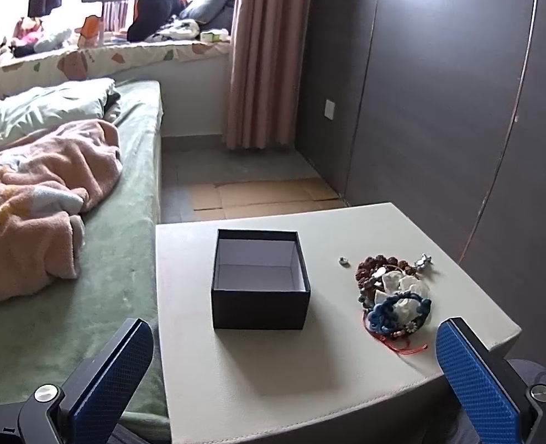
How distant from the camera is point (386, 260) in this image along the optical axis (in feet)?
1.535

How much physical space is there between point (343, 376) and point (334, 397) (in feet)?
0.095

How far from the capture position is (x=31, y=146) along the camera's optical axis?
56.6cm

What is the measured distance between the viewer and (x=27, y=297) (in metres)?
0.355

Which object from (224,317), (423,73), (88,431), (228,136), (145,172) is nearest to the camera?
(88,431)

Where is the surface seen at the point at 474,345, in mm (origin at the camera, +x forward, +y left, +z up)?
(84, -60, -37)

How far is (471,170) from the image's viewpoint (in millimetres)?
812

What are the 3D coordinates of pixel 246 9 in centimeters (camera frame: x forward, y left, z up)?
(148.2, 14.7, 107.3)

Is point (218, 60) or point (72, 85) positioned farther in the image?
point (218, 60)

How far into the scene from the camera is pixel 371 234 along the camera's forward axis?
0.546 m

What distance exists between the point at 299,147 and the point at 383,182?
2.985 ft

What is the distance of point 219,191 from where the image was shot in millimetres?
1590

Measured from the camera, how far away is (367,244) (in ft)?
1.714

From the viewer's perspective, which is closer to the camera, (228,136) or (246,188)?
(246,188)

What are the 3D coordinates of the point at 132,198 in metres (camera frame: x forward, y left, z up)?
(0.597, 0.262, 0.043)

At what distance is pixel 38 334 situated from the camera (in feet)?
1.037

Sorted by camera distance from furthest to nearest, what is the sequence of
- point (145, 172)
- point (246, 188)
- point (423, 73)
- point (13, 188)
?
point (246, 188) > point (423, 73) > point (145, 172) > point (13, 188)

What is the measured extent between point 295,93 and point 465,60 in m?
1.223

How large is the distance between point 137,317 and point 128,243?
149 mm

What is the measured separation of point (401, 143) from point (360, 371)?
968mm

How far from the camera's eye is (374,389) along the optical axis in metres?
0.299

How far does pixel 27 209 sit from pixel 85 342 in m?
0.204
